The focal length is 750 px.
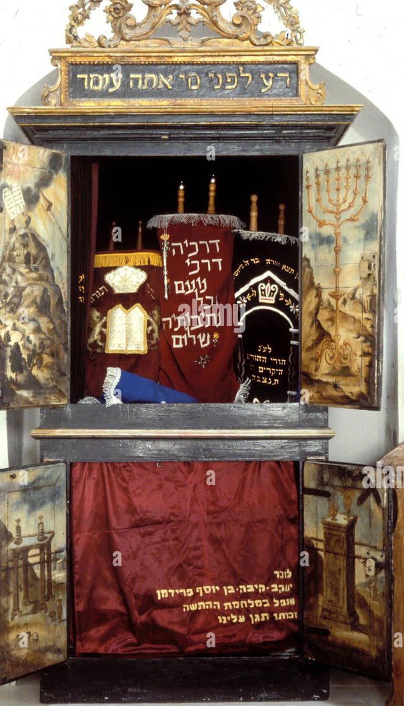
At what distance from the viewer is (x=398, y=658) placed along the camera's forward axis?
10.2 feet

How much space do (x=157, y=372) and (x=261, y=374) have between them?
527mm

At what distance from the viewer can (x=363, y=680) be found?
344 cm

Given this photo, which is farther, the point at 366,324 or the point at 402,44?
the point at 402,44

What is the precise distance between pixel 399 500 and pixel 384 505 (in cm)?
9

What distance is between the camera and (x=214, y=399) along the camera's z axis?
3.81m

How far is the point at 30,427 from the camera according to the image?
3.86 metres

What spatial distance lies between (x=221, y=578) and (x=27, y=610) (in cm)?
85

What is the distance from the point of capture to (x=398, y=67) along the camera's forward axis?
3.75m

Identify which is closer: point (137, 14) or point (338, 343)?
point (338, 343)

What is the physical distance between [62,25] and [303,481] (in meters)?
2.54

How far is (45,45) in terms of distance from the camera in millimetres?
3770

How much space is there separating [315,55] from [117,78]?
96 centimetres

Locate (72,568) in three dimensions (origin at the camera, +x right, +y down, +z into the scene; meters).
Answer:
(-0.58, 0.96, 3.38)

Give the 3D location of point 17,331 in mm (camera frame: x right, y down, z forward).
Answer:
(-776, -92, 3183)

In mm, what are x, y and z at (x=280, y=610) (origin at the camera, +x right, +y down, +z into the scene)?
(351, 1148, 3369)

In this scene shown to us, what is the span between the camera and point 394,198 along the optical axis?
3775 mm

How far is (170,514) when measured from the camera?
11.1 ft

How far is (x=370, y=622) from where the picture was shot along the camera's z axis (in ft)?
10.1

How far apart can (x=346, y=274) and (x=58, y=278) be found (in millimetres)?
1258
